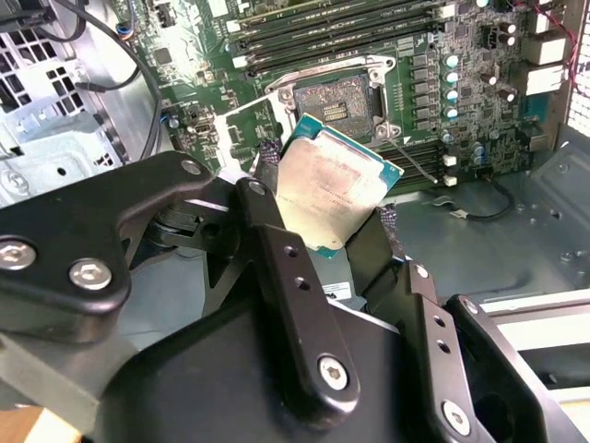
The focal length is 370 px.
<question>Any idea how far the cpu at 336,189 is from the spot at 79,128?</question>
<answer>I get 19 cm.</answer>
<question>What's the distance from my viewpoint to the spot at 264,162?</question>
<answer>Approximately 13 cm.</answer>
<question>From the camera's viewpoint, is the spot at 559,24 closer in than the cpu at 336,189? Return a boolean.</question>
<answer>false</answer>
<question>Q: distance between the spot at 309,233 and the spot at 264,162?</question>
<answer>Looks like 4 cm.</answer>
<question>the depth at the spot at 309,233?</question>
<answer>Looks like 15 cm.</answer>
